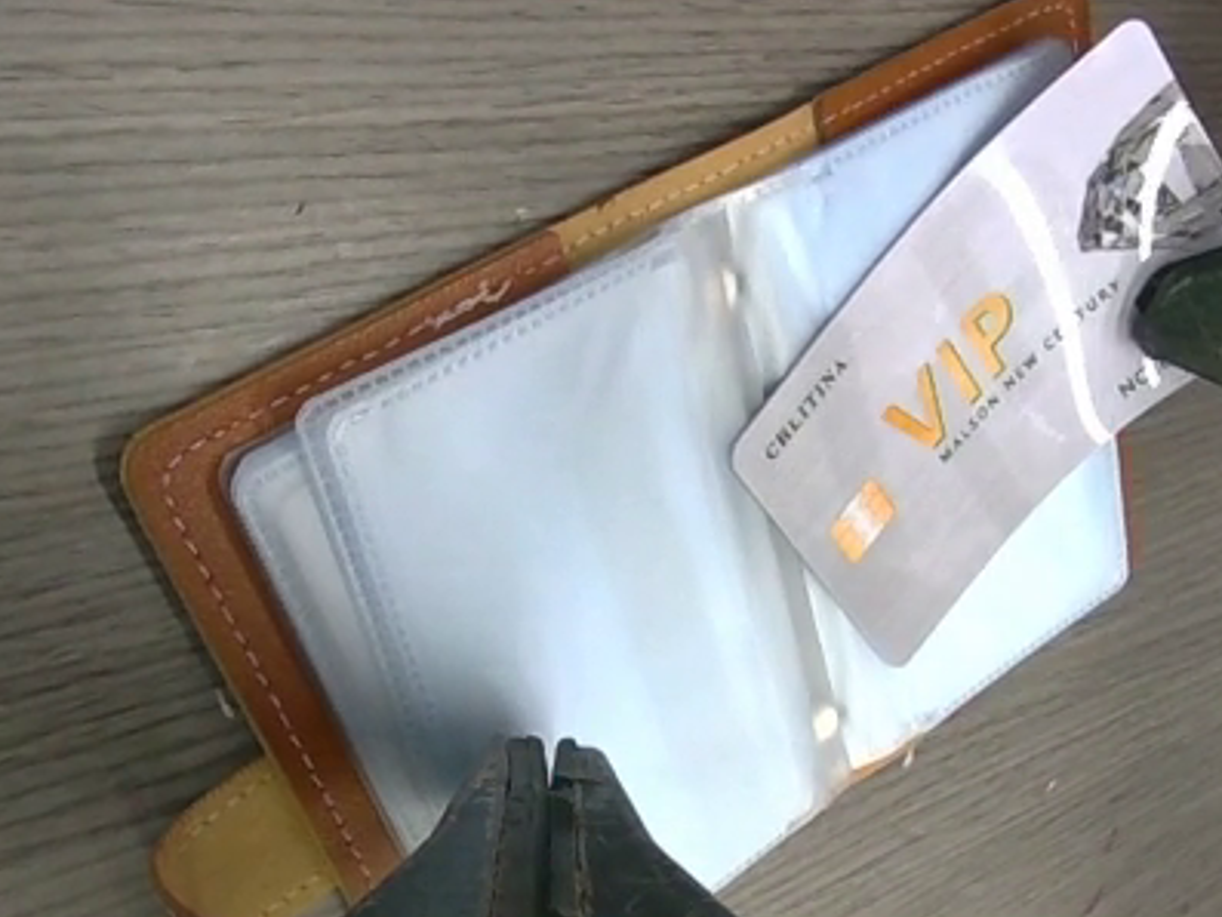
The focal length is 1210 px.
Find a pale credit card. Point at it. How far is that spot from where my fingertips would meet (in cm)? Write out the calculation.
Where the fingertips would meet: pixel (542, 773), depth ≈ 14.9 cm
Pale credit card: pixel (980, 358), depth ≈ 18.1 cm
Forward = object depth - fingertip depth = 18.1 - 14.9 = 3.2 cm
Right of the fingertips ≈ 6.5 cm
Down from the fingertips ≈ -5.8 cm
Total distance = √(forward² + right² + down²) = √(3.2² + 6.5² + (-5.8)²) = 9.3 cm
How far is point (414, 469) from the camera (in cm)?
13.9
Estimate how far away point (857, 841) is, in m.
0.213
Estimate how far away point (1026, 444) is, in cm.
19.0
